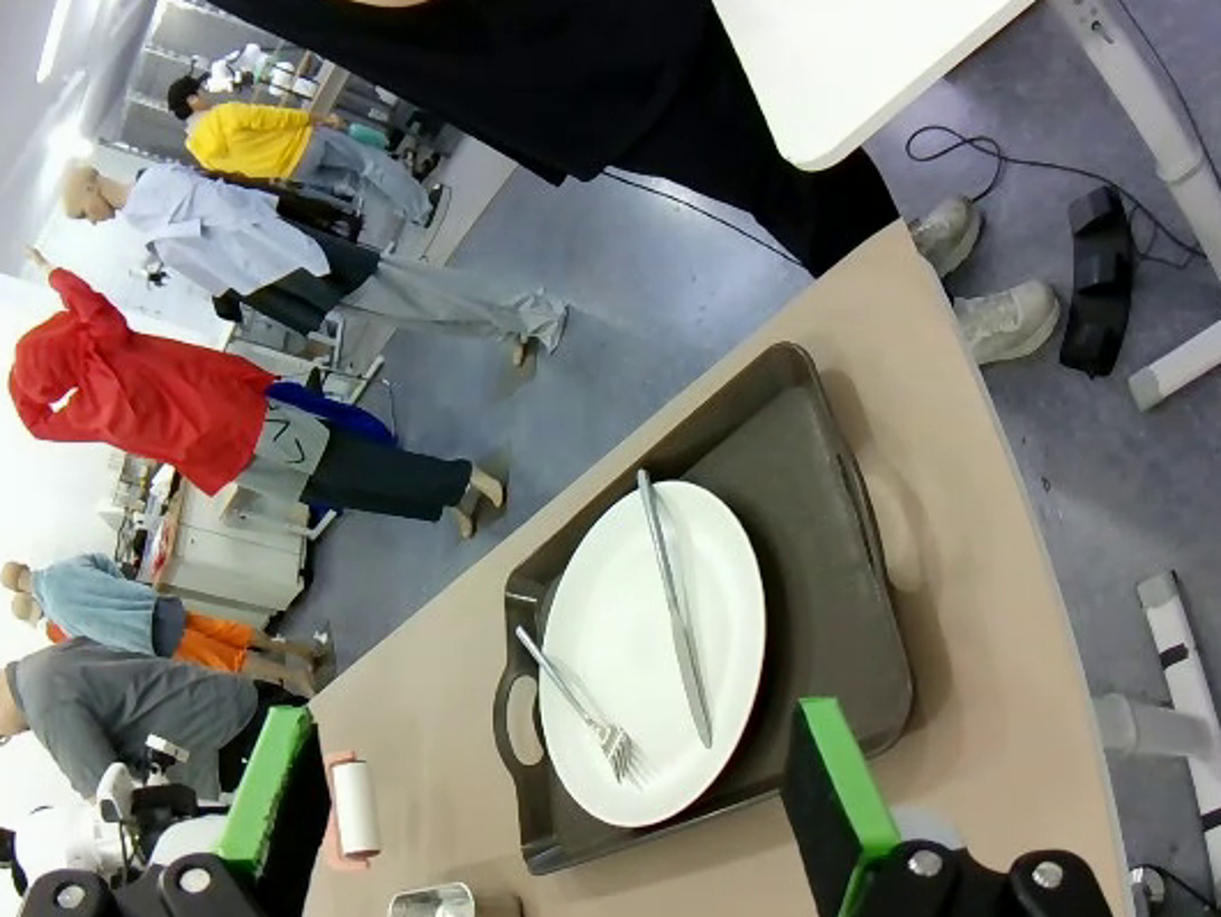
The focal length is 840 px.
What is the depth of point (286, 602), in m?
4.481
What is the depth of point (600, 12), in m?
0.809
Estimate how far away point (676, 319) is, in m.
2.130
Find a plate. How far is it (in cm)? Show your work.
Location: (655, 630)
Edges: (637, 825), (668, 486)
Apparent span = sqrt((668 - 637)^2 + (825 - 486)^2) = 340 px
Actual span ≈ 25.2 cm
Depth = focal length * actual span / apparent span = 840 * 25.2 / 340 = 62.3 cm
